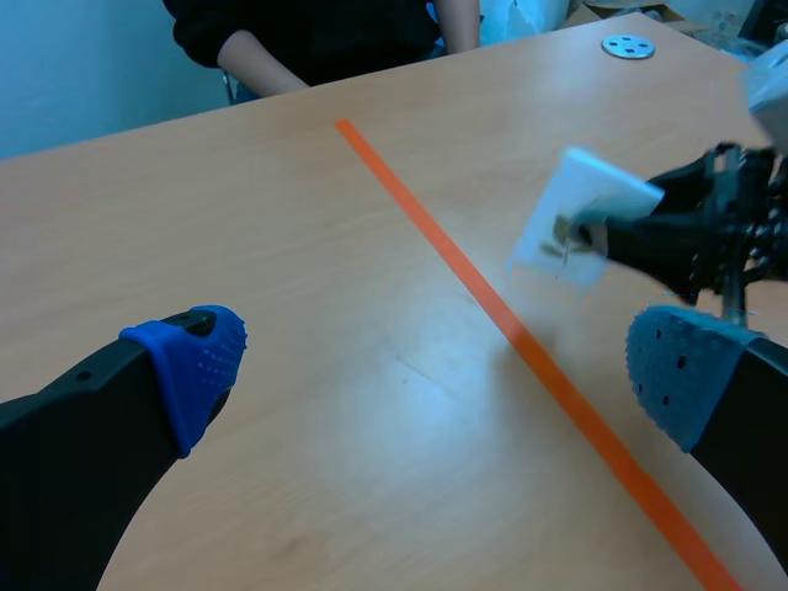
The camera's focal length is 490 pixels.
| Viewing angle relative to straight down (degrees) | 40 |
